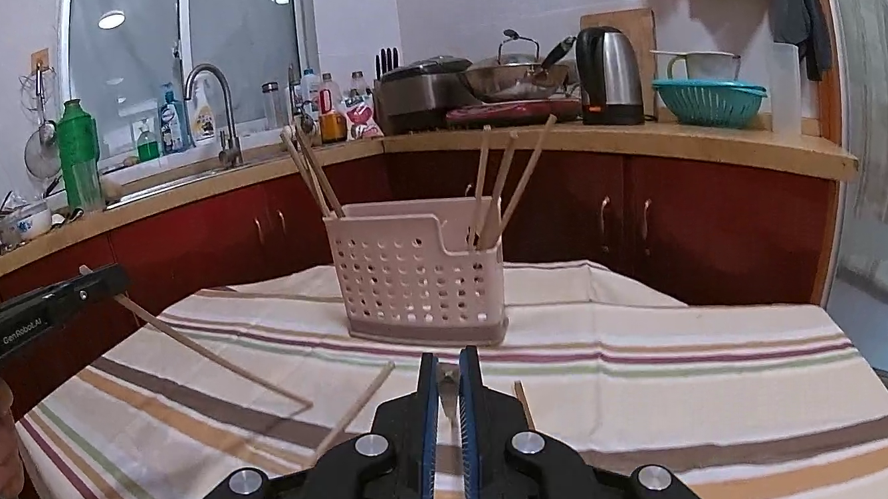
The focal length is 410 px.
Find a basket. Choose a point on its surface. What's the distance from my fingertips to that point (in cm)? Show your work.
Where the fingertips would meet: pixel (449, 377), depth ~ 12.9 cm
Basket: pixel (412, 285), depth ~ 42.1 cm
Forward = object depth - fingertip depth = 42.1 - 12.9 = 29.2 cm
Right of the fingertips ~ -3.6 cm
Down from the fingertips ~ -1.5 cm
Total distance = sqrt(forward**2 + right**2 + down**2) = sqrt(29.2**2 + (-3.6)**2 + (-1.5)**2) = 29.5 cm
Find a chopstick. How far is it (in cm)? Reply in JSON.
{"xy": [383, 375], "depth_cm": 39.7}
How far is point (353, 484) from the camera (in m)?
0.067
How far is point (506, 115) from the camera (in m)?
0.956
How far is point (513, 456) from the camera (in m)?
0.075
